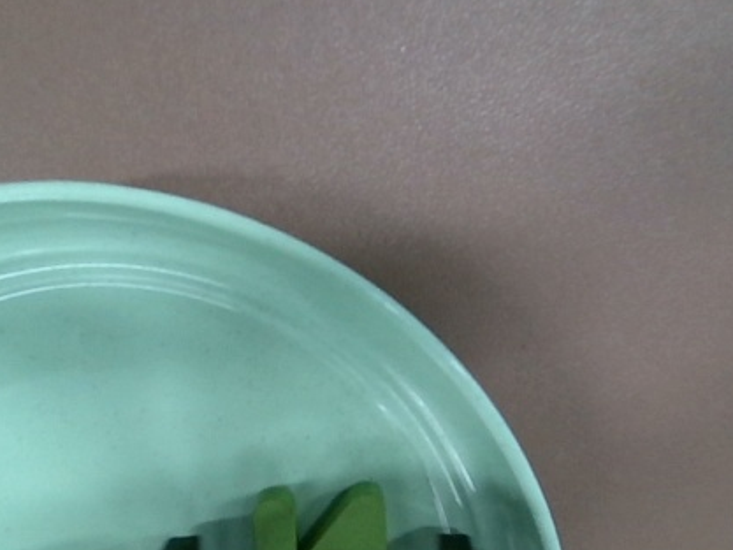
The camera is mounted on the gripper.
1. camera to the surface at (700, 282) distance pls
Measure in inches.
Maybe 5.8 inches.
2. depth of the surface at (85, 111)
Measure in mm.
The surface at (85, 111) sits about 144 millimeters away.
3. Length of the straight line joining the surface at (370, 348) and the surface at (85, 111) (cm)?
It's about 7.8 centimeters.
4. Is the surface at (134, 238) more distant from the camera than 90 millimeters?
Yep.
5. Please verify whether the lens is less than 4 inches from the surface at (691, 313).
Nope.
